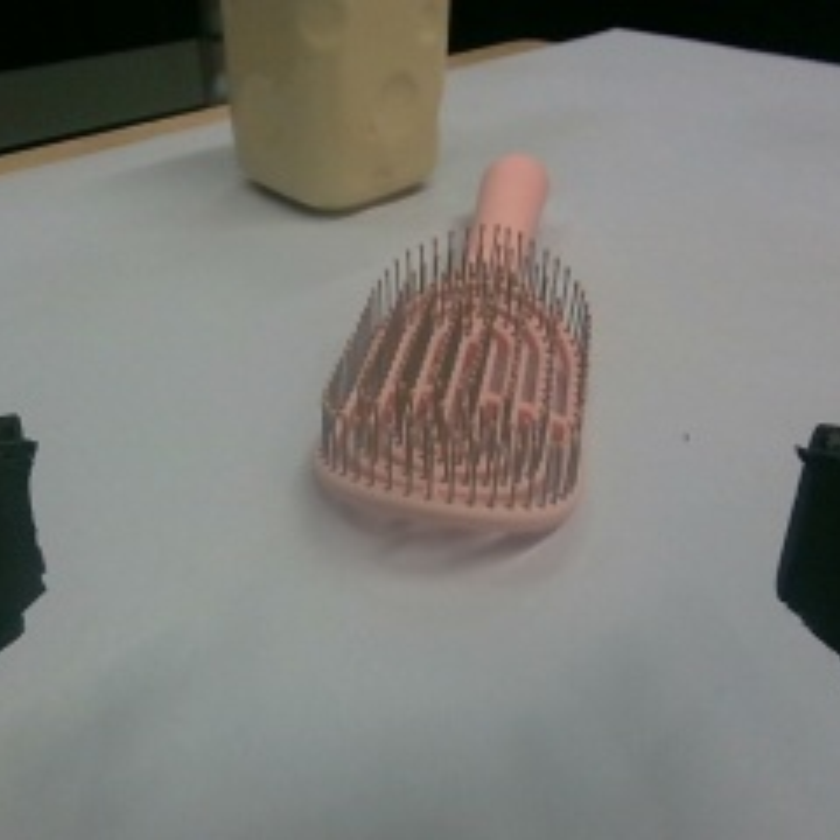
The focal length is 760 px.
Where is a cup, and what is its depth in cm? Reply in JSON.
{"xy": [337, 92], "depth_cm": 31.9}
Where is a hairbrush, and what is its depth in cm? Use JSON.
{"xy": [463, 376], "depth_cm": 22.3}
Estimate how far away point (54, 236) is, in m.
0.343
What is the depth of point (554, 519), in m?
0.193
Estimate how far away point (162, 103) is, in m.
1.766
